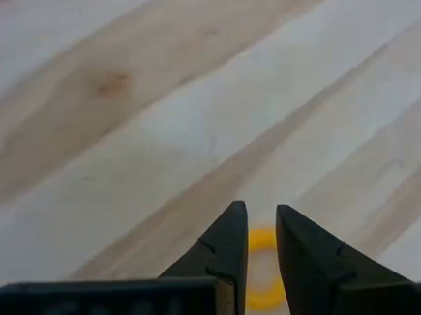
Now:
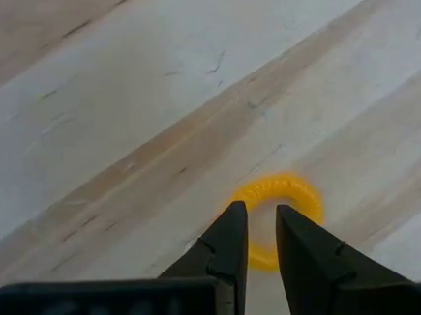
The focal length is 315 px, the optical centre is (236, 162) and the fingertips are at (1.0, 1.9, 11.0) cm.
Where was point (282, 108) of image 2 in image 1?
[262, 176]
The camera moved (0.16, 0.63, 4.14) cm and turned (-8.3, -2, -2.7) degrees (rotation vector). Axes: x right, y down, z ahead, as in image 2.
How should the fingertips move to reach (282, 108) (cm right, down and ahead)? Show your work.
Match in image 1: (262, 176)
Lens distortion: small
With the camera's turn undone = (262, 176) rotated by (8.3, 2, 2.7) degrees = (274, 132)
Disparity in y = 132 − 108 = 24 px
Pixels from centre = 132 − 162 = -30 px
Depth = (focal length × move down − pixels from centre × move ahead) ÷ disparity = (315 × 0.63 − (-30) × 4.14) ÷ 24 = (198.45 − (-124.2)) ÷ 24 = 322.65 ÷ 24 = 13.4 cm
Right of the camera = (x − centre x) × depth ÷ focal length = (282 − 236) × 13.4 ÷ 315 = 2.0 cm
Down from the camera = (y − centre y) × depth ÷ focal length = (108 − 162) × 13.4 ÷ 315 = -2.3 cm
From the fingertips = (right, down, depth) − fingertips = (2.0, -2.3, 13.4) − (1.0, 1.9, 11.0) = (1.0, -4.2, 2.4) cm
If I closed now, would that point be between the fingertips? no
